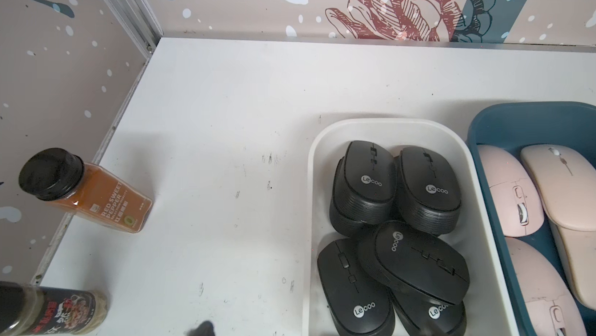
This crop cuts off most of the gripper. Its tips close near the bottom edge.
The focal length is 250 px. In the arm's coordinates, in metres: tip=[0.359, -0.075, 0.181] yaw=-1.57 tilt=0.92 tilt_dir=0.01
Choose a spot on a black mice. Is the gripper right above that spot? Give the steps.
Black mice: pixel (412, 266)
Spot straight below the gripper: (317, 324)
Offset right in the image ≈ 0.083 m
Offset up in the image ≈ 0.042 m
Image right, in the arm's axes = (cos(yaw), sin(yaw)) = (cos(-1.57), sin(-1.57)) = (0.001, -1.000)
Image up, in the arm's axes = (-sin(yaw), cos(yaw)) = (1.000, 0.001)
Move = offset right * image right + offset up * image up = 0.083 * (0.001, -1.000) + 0.042 * (1.000, 0.001) = (0.042, -0.083) m
Goal = tip + move = (0.359, -0.075) + (0.042, -0.083) = (0.401, -0.158) m
Distance to move = sqrt(0.042^2 + (-0.083)^2) = 0.093 m
Lined up (within 0.02 m)? 0.093 >= 0.02, so no
